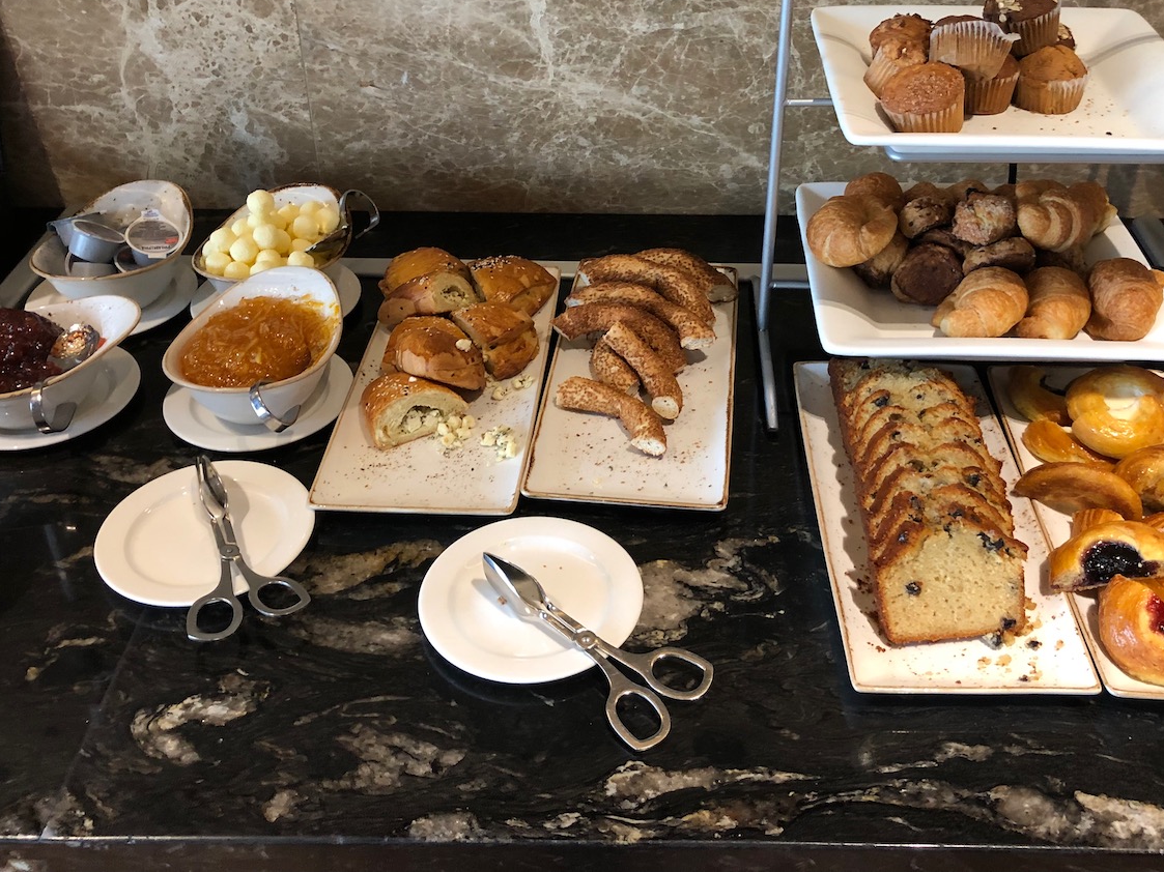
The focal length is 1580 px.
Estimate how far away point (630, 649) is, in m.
1.11
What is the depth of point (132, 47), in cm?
149.4
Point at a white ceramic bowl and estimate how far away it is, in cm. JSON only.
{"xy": [55, 387], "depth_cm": 124.8}
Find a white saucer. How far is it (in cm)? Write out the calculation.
Position in the image: (559, 573)
Endpoints: (419, 619), (637, 574)
Span in the image = sqrt((637 - 419)^2 + (619 - 574)^2) = 223 px
Real span: about 16.1 cm
Depth = focal length * real span / span in the image = 1580 * 16.1 / 223 = 114.1 cm
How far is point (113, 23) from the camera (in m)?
1.48
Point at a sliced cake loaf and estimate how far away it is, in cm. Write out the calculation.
Position in the image: (929, 504)
Endpoints: (882, 361), (972, 635)
Span in the image = sqrt((972 - 882)^2 + (635 - 361)^2) = 288 px
Real span: about 20.8 cm
Depth = focal length * real span / span in the image = 1580 * 20.8 / 288 = 114.1 cm
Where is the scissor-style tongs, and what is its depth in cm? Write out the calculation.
Position in the image: (600, 651)
Endpoints: (482, 561), (693, 698)
Span in the image = sqrt((693 - 482)^2 + (698 - 561)^2) = 252 px
Real span: about 17.5 cm
Depth = focal length * real span / span in the image = 1580 * 17.5 / 252 = 109.7 cm
